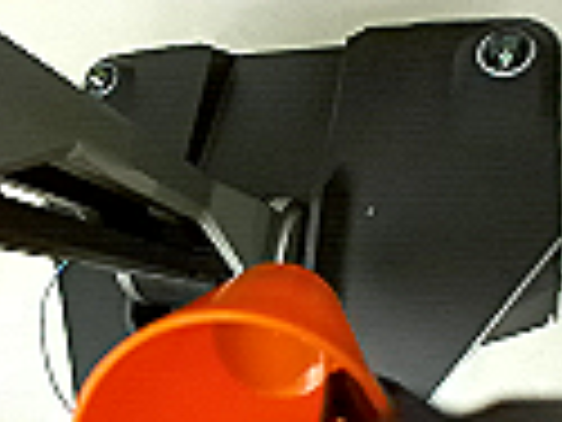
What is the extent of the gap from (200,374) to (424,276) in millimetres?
284

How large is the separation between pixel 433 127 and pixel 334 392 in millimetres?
378

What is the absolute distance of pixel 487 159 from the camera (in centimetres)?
39.9

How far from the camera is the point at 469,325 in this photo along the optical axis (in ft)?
1.180

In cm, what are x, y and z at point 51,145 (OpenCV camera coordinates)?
(-9.4, -2.7, 17.1)

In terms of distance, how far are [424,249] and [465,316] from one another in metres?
0.071

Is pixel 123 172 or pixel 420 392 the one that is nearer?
pixel 123 172

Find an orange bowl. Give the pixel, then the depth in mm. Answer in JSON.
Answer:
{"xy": [245, 347], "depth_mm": 171}

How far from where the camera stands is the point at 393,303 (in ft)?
1.268

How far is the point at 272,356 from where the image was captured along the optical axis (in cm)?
17.0

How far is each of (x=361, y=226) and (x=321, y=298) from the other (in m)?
0.280

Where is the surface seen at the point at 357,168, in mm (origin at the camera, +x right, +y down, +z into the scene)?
(83, -46, 437)

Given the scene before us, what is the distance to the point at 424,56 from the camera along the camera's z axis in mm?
453

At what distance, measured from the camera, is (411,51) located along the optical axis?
0.460 meters

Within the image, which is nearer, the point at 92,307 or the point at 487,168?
the point at 487,168

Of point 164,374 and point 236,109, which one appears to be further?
point 236,109

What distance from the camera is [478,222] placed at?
1.263ft

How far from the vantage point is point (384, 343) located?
1.242ft
